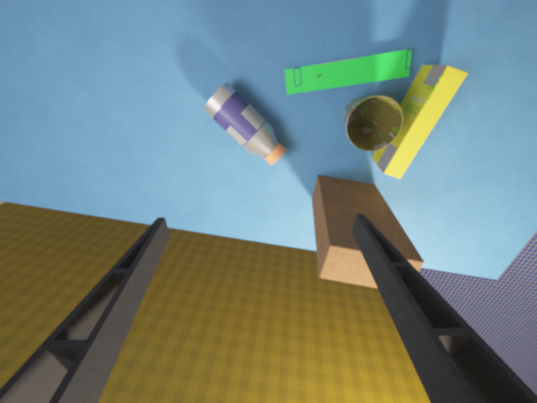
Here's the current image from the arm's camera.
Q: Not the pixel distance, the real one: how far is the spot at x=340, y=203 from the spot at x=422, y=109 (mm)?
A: 133
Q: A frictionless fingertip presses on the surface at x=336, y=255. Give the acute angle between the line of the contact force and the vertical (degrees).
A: 0
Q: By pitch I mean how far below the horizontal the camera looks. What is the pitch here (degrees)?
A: 60
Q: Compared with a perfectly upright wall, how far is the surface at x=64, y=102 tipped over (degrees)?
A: 90
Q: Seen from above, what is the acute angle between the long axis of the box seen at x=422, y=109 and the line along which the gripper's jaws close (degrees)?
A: 73
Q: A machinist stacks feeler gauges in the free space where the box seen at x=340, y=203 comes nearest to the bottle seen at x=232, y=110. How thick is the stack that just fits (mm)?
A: 66
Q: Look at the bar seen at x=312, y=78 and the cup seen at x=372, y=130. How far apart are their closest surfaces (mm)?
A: 15
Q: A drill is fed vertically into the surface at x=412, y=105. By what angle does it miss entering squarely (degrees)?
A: 90
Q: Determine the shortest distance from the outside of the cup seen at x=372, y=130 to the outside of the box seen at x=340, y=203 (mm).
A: 67
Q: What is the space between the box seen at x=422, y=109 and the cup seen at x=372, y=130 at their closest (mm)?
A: 18
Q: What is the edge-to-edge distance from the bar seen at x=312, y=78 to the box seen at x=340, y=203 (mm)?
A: 119
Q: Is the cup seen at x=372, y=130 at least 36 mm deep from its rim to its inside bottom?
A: Yep
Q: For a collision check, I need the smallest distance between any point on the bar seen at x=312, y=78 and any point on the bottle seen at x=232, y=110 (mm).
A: 42
